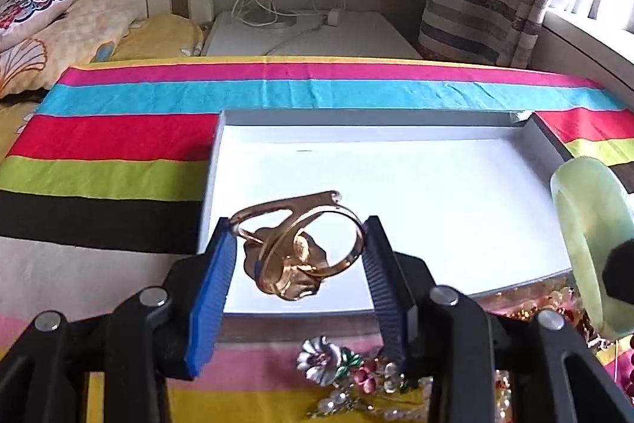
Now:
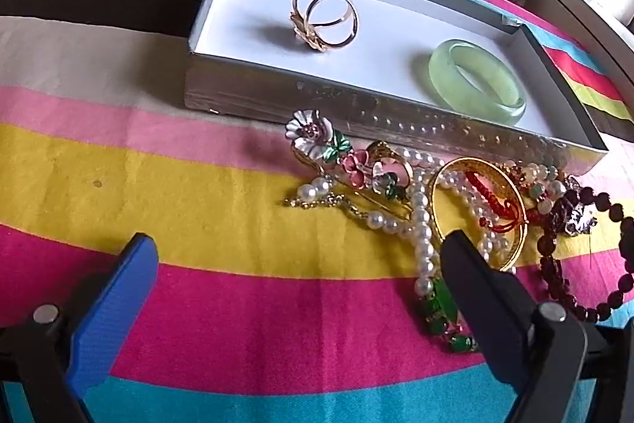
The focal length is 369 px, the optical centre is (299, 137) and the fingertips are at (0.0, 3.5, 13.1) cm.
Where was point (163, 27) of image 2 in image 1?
[173, 243]
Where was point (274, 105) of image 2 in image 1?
[288, 328]
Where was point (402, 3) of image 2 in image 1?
[406, 138]
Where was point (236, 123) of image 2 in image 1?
[256, 347]
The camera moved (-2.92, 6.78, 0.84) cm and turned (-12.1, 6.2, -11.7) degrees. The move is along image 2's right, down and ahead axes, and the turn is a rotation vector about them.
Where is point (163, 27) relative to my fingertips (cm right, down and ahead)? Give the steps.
In image 1: (173, 243)
Lens distortion: too large to triangulate
Estimated depth ≈ 20.2 cm
Right of the camera ≈ -8.1 cm
Down from the camera ≈ -6.5 cm
From the fingertips = (right, down, depth) − fingertips = (-8.1, -6.5, 20.2) − (0.0, 3.5, 13.1) = (-8.1, -10.0, 7.1) cm
Would closing now pinch that exact spot? no
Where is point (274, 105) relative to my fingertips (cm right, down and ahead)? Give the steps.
In image 1: (288, 328)
Lens distortion: too large to triangulate
Estimated depth ≈ 16.3 cm
Right of the camera = (x − centre x) × depth ÷ focal length = (274 − 299) × 16.3 ÷ 369 = -1.1 cm
Down from the camera = (y − centre y) × depth ÷ focal length = (105 − 137) × 16.3 ÷ 369 = -1.4 cm
From the fingertips = (right, down, depth) − fingertips = (-1.1, -1.4, 16.3) − (0.0, 3.5, 13.1) = (-1.1, -4.9, 3.2) cm
Would closing now pinch that exact spot? no
